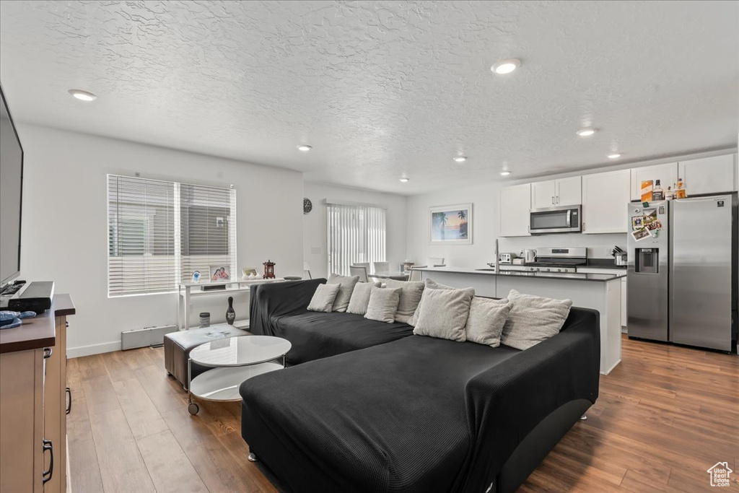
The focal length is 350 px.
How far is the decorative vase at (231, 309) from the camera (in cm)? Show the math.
Endpoints: (230, 296), (230, 325)
True size: about 38.3 cm
Size in pixels = 325 - 296 = 29 px
Depth = focal length * true size / size in pixels = 350 * 38.3 / 29 = 462.2 cm
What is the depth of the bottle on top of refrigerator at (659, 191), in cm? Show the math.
Endpoints: (658, 179), (658, 200)
True size: about 26.4 cm
Size in pixels = 200 - 179 = 21 px
Depth = focal length * true size / size in pixels = 350 * 26.4 / 21 = 440.0 cm
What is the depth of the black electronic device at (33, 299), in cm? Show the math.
Endpoints: (8, 300), (52, 300)
True size: about 17.1 cm
Size in pixels = 52 - 8 = 44 px
Depth = focal length * true size / size in pixels = 350 * 17.1 / 44 = 136.0 cm
